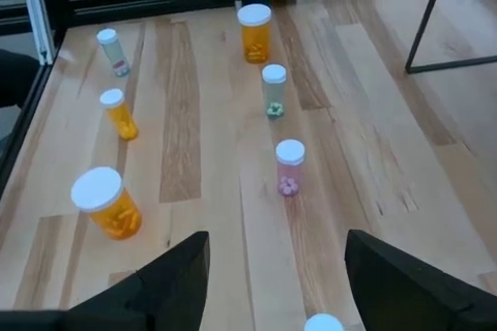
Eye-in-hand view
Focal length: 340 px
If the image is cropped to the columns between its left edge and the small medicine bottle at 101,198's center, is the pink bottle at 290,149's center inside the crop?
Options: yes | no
no
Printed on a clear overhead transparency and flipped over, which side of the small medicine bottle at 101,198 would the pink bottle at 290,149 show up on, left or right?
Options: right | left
left
